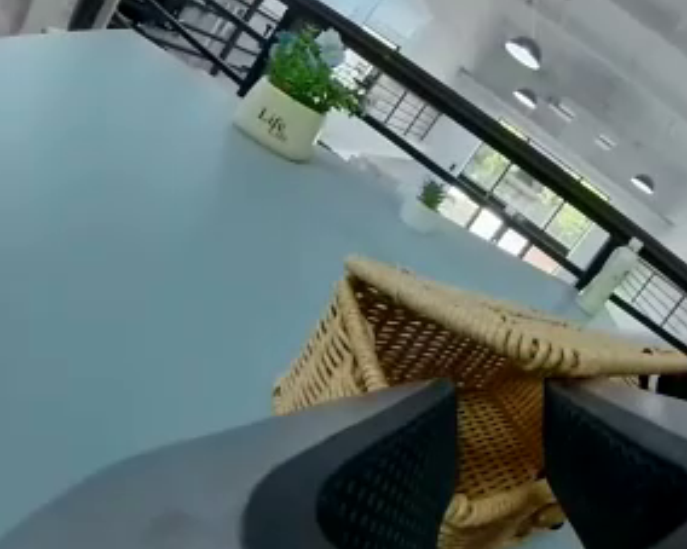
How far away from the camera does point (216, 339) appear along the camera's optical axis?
0.24 meters

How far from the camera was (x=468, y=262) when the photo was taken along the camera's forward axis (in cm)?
58.8

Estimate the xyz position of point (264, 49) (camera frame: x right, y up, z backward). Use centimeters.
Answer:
(-35.0, 81.2, -129.1)

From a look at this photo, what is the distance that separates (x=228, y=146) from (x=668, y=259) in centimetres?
115.9

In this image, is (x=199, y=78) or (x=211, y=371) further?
(x=199, y=78)

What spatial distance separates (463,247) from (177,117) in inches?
19.27

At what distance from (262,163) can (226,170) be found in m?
0.08

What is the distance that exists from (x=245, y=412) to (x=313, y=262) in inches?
7.02

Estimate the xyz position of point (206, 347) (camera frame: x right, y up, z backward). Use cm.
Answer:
(-8.0, -4.2, -23.0)

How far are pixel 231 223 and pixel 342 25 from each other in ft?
3.58

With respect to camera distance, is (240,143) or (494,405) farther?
(240,143)

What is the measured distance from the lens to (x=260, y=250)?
0.33 metres

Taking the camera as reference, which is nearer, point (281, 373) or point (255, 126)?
point (281, 373)

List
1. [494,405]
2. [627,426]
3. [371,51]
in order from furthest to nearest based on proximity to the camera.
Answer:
[371,51] > [494,405] > [627,426]

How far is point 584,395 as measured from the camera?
8.2 centimetres

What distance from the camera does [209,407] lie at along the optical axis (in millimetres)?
200

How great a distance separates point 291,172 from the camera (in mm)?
503

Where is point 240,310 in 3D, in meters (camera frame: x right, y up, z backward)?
(-0.070, -0.025, -0.268)

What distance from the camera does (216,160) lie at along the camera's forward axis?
0.41 metres

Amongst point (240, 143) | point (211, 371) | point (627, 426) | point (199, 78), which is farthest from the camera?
point (199, 78)

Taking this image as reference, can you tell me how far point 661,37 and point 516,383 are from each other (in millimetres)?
5118

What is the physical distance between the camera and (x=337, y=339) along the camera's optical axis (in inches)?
6.53

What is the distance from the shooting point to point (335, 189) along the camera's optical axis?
538 mm
